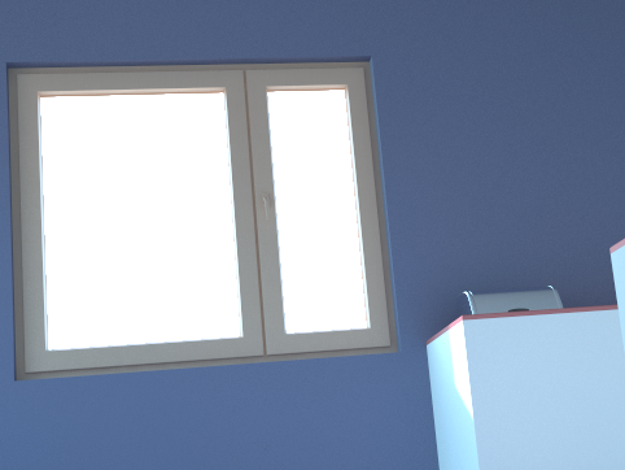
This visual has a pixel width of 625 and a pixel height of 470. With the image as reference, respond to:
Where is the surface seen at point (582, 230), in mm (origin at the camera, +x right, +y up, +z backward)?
(1146, 19, -4799)

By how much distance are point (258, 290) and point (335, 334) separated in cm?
35

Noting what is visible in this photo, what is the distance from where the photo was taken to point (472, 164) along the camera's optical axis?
4811mm

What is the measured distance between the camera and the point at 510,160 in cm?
484

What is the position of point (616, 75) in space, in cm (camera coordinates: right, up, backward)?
(134, 70, -499)

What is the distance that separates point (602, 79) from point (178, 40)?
183cm

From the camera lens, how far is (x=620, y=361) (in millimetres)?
4054

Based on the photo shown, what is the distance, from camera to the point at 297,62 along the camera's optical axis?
16.1 feet

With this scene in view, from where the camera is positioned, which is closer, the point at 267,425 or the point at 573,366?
the point at 573,366

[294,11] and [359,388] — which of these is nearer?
[359,388]

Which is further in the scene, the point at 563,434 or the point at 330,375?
the point at 330,375

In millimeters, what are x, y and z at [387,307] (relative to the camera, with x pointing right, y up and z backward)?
(304, -293, -4665)

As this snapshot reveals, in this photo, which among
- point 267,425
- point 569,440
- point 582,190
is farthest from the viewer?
point 582,190

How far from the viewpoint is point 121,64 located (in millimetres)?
4779

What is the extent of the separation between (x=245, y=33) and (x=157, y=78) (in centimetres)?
41

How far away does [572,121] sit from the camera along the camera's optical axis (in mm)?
4915

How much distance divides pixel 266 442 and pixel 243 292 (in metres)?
0.60

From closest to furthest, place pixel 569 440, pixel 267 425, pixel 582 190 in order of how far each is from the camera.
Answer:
pixel 569 440
pixel 267 425
pixel 582 190

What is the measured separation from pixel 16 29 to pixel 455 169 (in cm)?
186

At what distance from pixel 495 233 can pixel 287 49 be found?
1159 mm

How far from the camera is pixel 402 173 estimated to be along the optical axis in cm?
476

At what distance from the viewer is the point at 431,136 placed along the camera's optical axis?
15.8ft

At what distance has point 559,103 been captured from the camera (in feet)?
16.2
